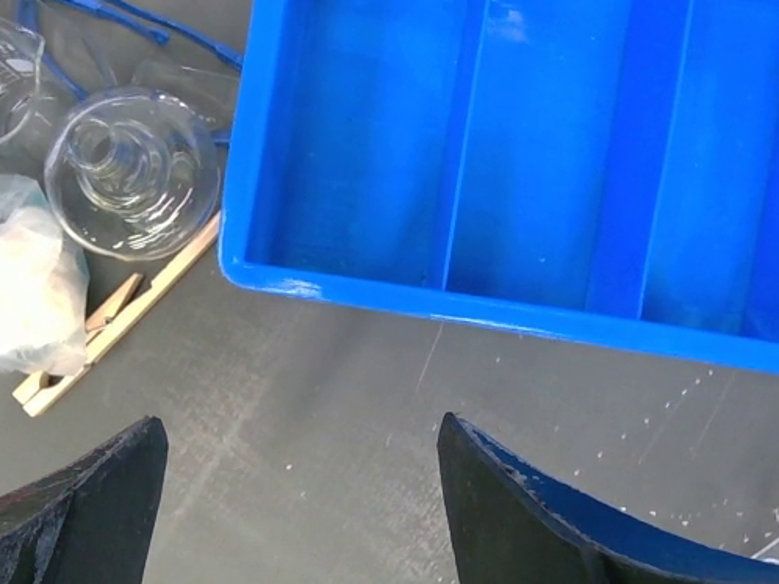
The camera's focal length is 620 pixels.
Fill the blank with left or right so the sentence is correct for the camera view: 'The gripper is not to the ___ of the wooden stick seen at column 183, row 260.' left
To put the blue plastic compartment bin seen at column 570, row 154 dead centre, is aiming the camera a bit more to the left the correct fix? no
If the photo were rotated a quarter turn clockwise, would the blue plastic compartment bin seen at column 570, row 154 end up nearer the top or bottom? bottom
